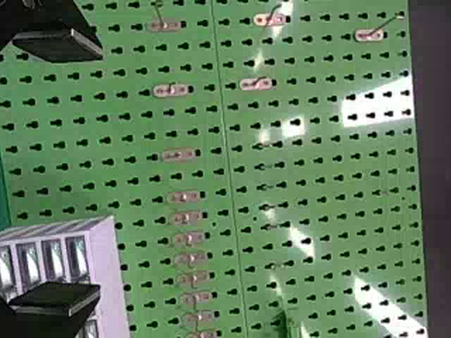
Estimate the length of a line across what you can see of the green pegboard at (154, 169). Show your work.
Real size: about 99.5 cm
Endpoints: (5, 171), (415, 166)
Apparent size = sqrt((415 - 5)^2 + (171 - 166)^2) = 410 px
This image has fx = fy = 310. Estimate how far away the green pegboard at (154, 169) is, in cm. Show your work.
Depth = focal length * real size / apparent size = 310 * 99.5 / 410 = 75.2 cm
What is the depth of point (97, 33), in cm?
67.5
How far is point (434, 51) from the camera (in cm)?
178.0
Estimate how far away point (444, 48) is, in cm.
178.9
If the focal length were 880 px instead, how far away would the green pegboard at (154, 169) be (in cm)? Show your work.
Depth = focal length * real size / apparent size = 880 * 99.5 / 410 = 213.6 cm
